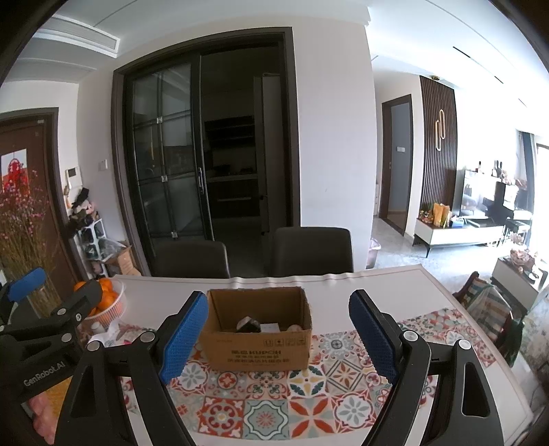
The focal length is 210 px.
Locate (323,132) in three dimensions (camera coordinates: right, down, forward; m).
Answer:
(0.322, -0.729, 1.338)

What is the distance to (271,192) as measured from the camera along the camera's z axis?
172.6 centimetres

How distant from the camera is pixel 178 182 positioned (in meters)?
1.574

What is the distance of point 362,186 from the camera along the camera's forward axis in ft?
4.907

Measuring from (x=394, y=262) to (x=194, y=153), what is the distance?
232.5cm

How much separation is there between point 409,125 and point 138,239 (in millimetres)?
3865

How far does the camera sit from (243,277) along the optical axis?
2064 mm

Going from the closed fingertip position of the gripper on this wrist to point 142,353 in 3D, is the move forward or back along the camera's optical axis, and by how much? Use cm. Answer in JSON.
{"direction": "back", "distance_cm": 6.4}

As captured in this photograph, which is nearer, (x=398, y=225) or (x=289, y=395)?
(x=289, y=395)

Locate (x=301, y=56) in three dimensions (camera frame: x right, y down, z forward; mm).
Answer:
(167, -1284, 1094)

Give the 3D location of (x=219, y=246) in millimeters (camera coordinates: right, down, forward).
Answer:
(-237, 42, 846)

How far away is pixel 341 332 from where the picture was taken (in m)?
0.529

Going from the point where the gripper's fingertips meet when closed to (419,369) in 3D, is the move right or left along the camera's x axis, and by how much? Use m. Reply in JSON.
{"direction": "right", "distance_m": 0.053}

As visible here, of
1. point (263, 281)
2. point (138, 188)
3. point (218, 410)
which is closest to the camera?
point (218, 410)

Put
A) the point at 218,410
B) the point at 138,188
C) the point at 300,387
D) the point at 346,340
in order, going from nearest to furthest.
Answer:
1. the point at 218,410
2. the point at 300,387
3. the point at 346,340
4. the point at 138,188

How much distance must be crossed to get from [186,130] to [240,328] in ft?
5.045

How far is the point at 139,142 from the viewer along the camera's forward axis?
1407 mm

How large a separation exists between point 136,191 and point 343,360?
6.382 feet

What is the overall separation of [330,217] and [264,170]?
2.136ft

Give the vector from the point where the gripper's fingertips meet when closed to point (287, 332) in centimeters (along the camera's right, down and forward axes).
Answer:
(1.7, 13.9, 22.9)

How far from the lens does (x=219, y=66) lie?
7.252 ft

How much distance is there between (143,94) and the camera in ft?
4.024

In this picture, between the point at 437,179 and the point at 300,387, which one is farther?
the point at 437,179

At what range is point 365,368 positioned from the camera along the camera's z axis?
15.96 inches

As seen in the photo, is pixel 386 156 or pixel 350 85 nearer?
pixel 350 85

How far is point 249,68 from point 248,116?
83.6cm

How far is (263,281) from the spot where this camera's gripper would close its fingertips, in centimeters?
66.7
